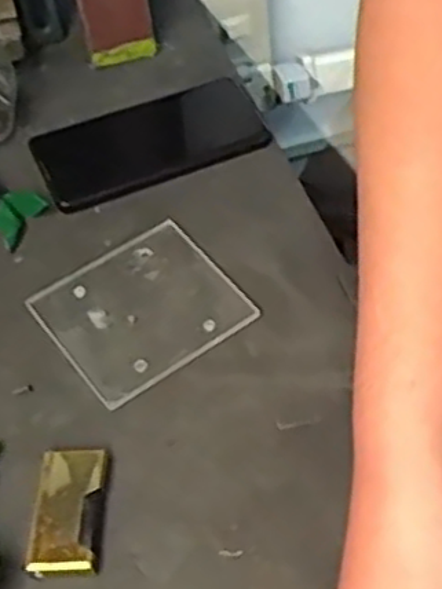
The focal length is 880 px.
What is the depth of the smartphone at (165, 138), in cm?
65.0
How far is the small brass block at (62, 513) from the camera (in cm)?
47.2
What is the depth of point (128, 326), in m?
0.559
